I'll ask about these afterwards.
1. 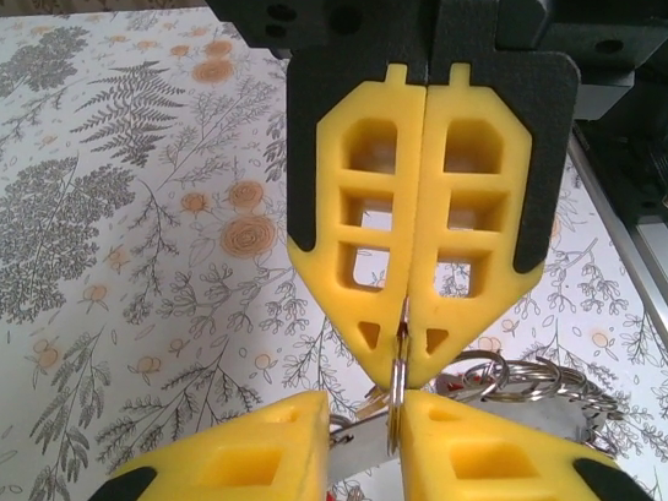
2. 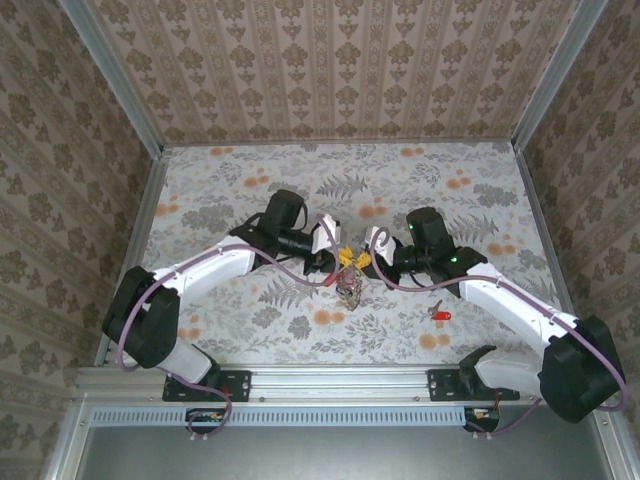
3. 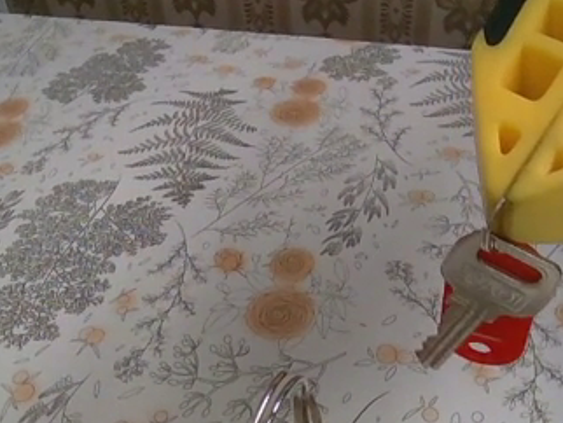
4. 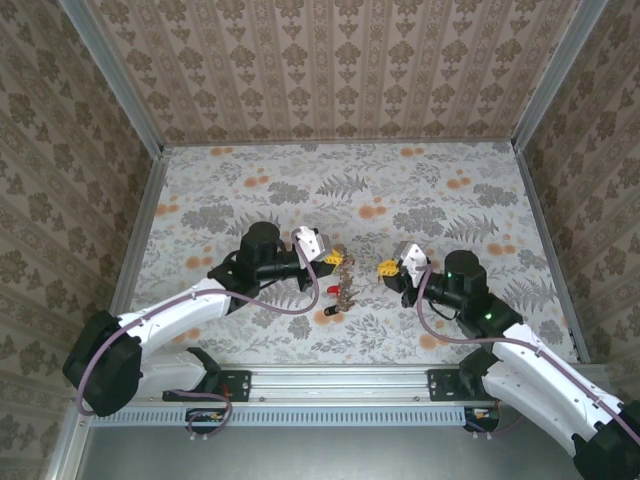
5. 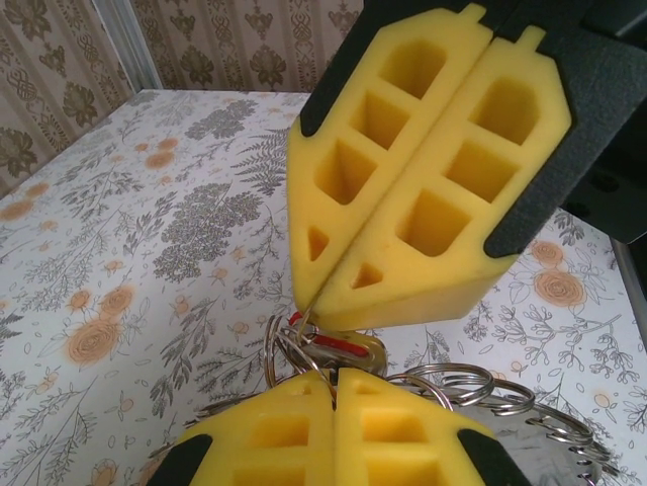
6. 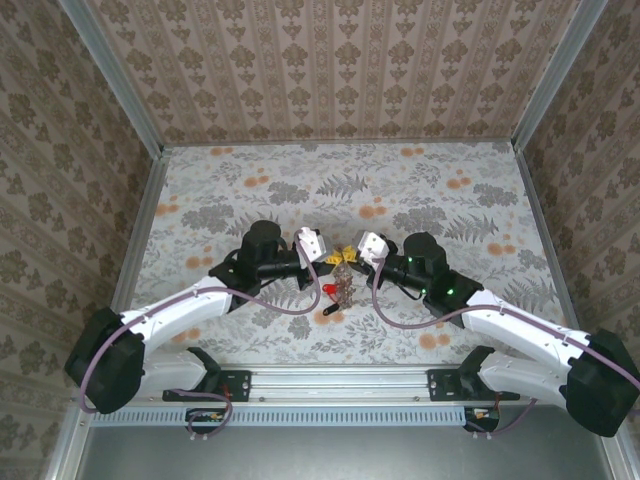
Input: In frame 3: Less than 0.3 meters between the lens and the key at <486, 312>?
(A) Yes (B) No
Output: (A)
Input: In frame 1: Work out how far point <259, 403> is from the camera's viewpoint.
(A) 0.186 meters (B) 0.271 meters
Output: (B)
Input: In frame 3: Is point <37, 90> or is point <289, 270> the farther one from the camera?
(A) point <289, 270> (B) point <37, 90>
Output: (B)
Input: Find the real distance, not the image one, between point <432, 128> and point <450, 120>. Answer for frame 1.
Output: 0.004 meters
